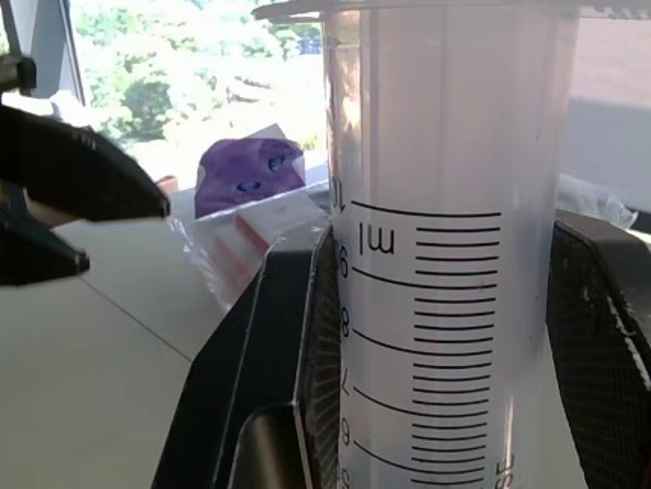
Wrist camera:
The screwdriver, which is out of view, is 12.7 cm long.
**What's the depth to the syringe barrel at <437, 302>?**
About 0.082 m

**Point <125, 213> or point <245, 384>: which one is farther away from the camera?**
Point <125, 213>

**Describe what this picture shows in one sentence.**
A clear plastic syringe barrel marked in ml is held between black gripper fingers, with a pale surface, a purple item and a bright window behind it.

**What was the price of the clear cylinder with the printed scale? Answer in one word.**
Unknown

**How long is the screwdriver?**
The screwdriver is 12.7 cm long.

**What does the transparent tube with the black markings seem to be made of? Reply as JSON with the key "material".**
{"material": "plastic"}

**How far into the scene is point <0, 225>, counting from the camera?**
About 0.141 m

